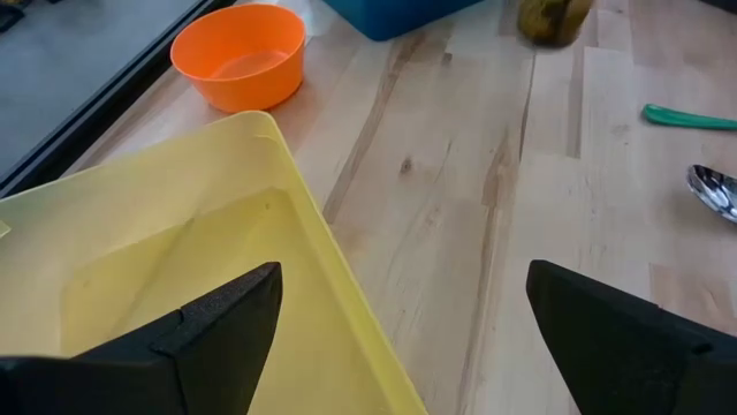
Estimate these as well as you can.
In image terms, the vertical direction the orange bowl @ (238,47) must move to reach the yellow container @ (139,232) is down.
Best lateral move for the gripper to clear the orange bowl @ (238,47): right.
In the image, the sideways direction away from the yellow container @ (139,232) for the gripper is right.
